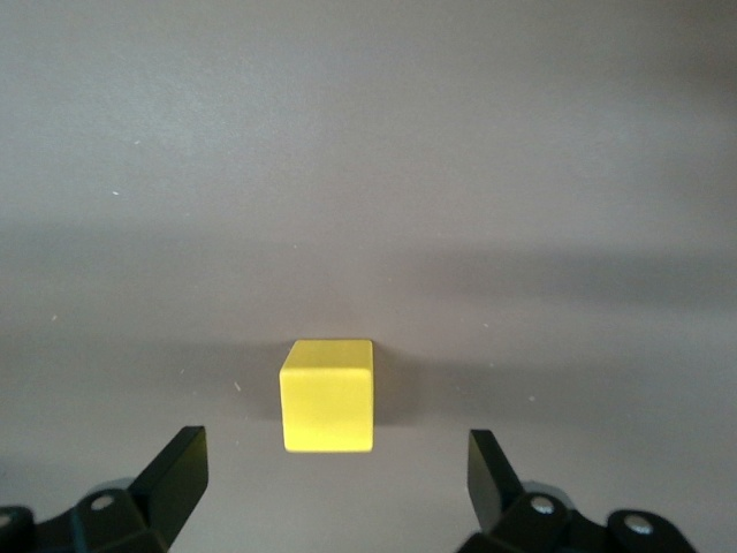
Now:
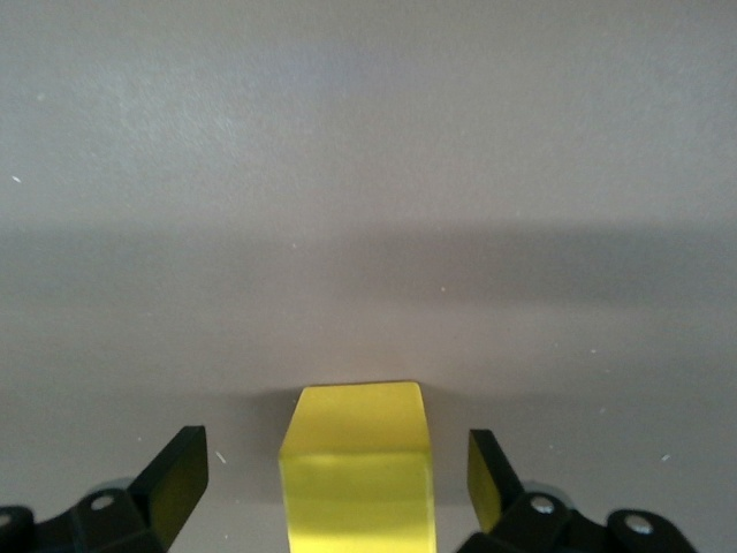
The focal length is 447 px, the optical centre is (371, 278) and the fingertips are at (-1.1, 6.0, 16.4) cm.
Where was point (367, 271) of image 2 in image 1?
[345, 266]
